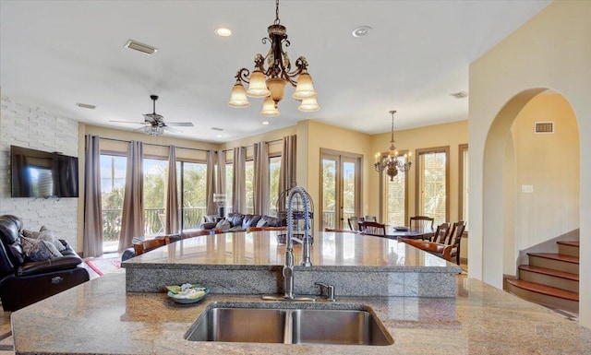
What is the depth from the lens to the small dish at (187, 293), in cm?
139.8
